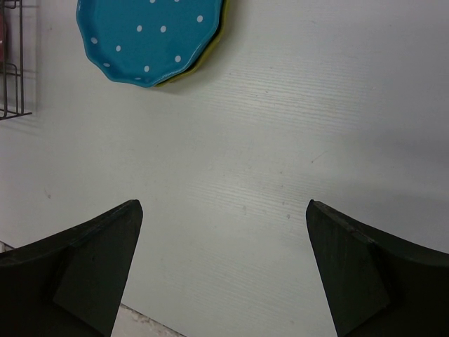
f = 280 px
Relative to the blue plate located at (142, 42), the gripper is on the right.
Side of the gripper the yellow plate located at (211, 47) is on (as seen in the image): left
